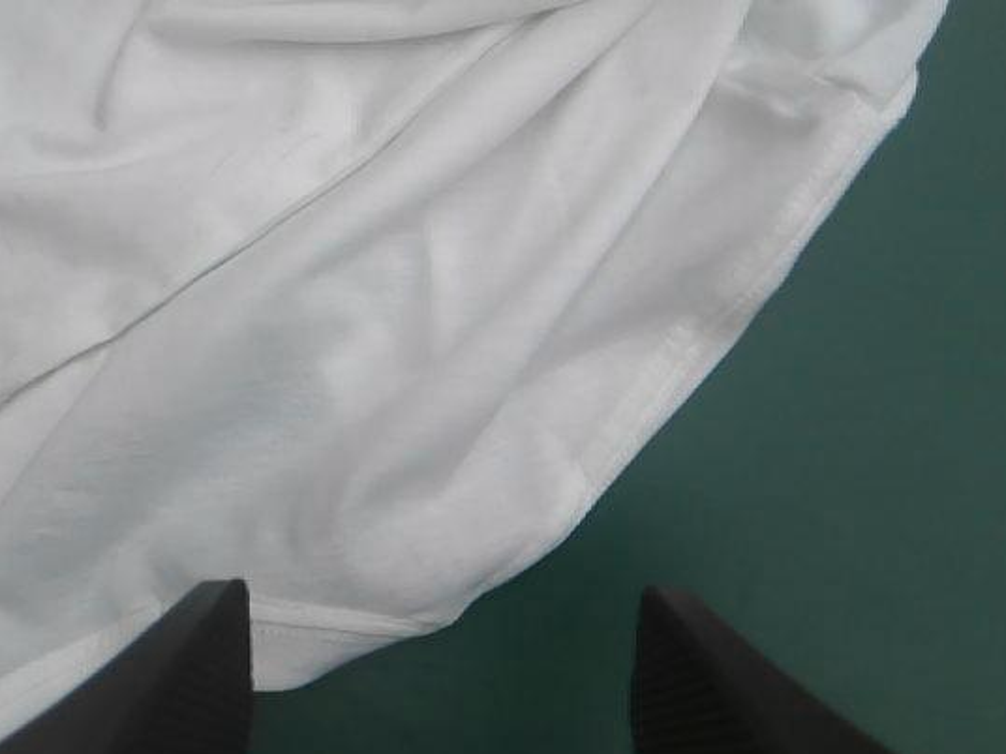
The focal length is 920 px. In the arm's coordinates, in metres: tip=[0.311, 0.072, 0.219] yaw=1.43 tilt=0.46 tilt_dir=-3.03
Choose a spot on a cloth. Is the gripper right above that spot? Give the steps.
Cloth: at (310, 299)
Where the gripper would land: (490, 565)
Gap right in the image ≈ -0.054 m
Gap up in the image ≈ 0.074 m
Image right, in the arm's axes = (cos(yaw), sin(yaw)) = (cos(1.43), sin(1.43)) = (0.140, 0.990)
Image up, in the arm's axes = (-sin(yaw), cos(yaw)) = (-0.990, 0.140)
Move = gap right × image right + gap up × image up = -0.054 × (0.140, 0.990) + 0.074 × (-0.990, 0.140) = (-0.081, -0.043) m
Target = tip + move = (0.311, 0.072) + (-0.081, -0.043) = (0.230, 0.029) m
Length of the move = √((-0.081)² + (-0.043)²) = 0.092 m
Lined up (within 0.02 m)? 0.092 ≥ 0.02, so no
